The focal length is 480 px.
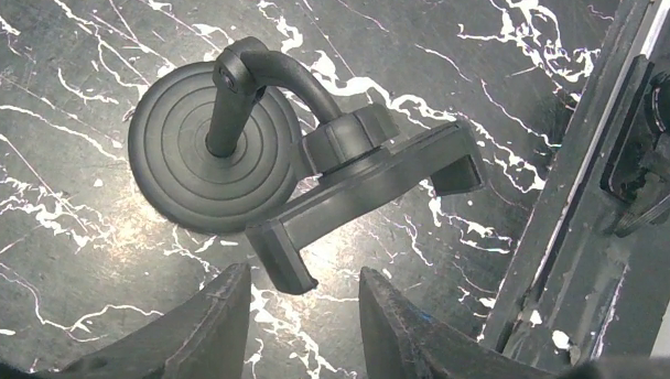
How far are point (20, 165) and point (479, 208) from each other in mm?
317

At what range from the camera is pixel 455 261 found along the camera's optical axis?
1.188 feet

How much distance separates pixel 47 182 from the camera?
11.09 inches

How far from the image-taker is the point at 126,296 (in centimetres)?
28.7

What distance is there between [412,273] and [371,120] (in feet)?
0.746

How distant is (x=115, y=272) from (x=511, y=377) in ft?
0.900

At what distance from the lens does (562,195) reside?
0.402m

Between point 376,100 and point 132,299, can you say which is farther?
point 376,100

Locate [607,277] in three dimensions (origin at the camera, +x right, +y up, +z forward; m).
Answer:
(0.227, -0.074, 0.405)

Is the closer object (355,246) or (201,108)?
(201,108)

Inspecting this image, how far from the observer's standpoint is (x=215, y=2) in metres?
0.328

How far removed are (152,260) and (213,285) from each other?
0.199 m

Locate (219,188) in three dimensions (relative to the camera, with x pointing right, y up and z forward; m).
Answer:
(-0.076, 0.000, 0.313)

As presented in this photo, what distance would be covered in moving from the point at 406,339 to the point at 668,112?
1.417 ft

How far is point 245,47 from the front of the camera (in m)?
0.173

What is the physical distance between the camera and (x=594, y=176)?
414 mm

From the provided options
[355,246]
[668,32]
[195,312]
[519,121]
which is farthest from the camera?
[668,32]

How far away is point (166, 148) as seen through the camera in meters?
0.306

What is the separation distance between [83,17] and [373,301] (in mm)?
287

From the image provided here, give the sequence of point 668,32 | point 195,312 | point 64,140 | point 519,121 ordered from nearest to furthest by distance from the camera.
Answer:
point 195,312
point 64,140
point 519,121
point 668,32

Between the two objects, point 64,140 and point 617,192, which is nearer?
point 64,140

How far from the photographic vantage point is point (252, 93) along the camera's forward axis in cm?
18.6

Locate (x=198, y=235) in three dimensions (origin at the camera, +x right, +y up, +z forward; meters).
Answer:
(-0.089, -0.030, 0.306)
